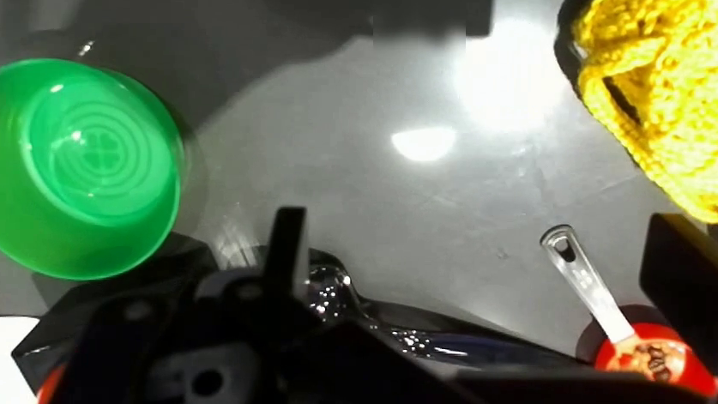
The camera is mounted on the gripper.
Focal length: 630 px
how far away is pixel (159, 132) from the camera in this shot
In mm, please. 332 millimeters.
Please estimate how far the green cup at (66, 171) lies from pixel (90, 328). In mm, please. 296 millimeters.
